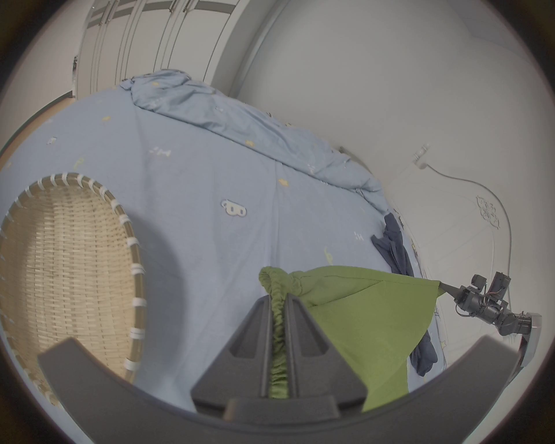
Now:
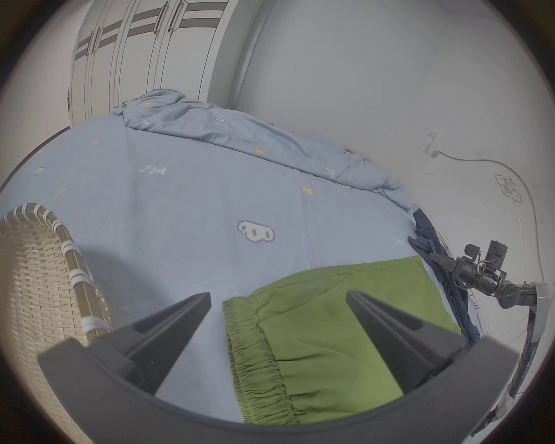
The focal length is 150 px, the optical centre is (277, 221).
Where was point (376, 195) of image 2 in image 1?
[353, 194]
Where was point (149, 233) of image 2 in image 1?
[157, 201]
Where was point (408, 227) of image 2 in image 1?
[376, 227]
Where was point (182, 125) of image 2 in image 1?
[185, 110]
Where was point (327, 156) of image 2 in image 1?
[310, 153]
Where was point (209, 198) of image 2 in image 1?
[202, 180]
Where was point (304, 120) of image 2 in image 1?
[304, 112]
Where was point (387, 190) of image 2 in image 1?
[366, 191]
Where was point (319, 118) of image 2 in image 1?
[319, 113]
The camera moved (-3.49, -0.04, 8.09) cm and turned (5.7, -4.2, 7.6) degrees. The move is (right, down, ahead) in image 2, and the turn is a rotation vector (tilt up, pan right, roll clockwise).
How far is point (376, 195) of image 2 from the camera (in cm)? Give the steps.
Match in image 1: (353, 194)
Lens distortion: too large to triangulate
Estimated depth: about 58.3 cm
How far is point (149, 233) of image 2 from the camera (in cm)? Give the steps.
Match in image 1: (157, 201)
Lens distortion: too large to triangulate
Estimated depth: about 14.4 cm
